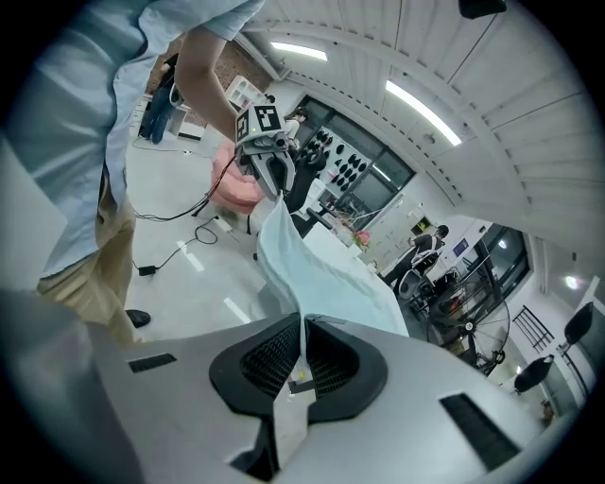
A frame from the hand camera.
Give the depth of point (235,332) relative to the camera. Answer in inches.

Close to 2.9 in.

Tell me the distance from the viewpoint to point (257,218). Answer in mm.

About 1825 mm.

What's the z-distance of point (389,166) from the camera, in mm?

Point (389,166) sits about 2898 mm away.

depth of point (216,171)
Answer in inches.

Depth: 39.9 in.

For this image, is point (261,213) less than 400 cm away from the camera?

Yes

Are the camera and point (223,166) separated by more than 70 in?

No

